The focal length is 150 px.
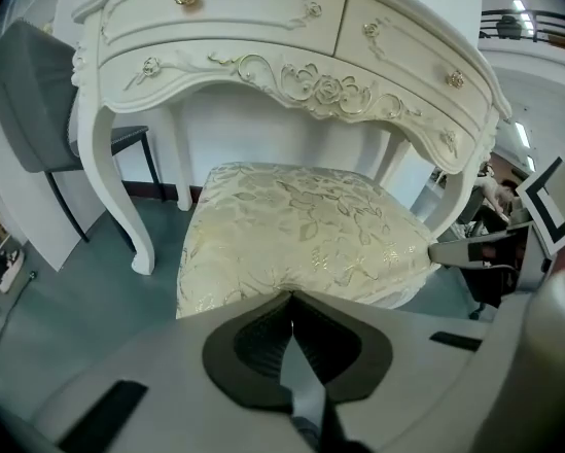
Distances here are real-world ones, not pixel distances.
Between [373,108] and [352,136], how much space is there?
1.618 ft

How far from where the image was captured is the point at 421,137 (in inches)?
7.56

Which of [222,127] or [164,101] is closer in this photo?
[164,101]

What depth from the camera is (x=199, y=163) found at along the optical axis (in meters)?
0.639

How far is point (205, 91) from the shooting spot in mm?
431

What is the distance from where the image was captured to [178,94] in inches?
6.09

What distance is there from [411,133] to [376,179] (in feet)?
1.625

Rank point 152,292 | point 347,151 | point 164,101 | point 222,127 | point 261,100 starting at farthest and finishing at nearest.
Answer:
point 347,151 > point 222,127 > point 261,100 > point 152,292 > point 164,101

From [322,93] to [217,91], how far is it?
1.692ft

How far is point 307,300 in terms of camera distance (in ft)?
0.312

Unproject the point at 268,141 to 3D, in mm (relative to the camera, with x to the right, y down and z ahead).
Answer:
(-62, -357, 598)

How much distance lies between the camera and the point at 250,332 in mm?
66

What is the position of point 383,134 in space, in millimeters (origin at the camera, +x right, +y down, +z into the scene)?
(464, -422, 567)

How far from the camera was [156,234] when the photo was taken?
0.589m

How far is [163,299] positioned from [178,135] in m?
0.604

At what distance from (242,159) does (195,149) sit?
22.1 cm

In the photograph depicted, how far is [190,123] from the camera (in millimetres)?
514

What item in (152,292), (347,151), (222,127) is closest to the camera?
(152,292)

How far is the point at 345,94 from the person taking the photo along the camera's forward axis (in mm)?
167

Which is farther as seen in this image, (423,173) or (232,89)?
(423,173)

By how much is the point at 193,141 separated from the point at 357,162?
76.0 cm

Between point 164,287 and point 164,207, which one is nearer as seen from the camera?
point 164,287

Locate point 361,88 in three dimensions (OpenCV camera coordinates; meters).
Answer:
(0.113, -0.198, 0.159)
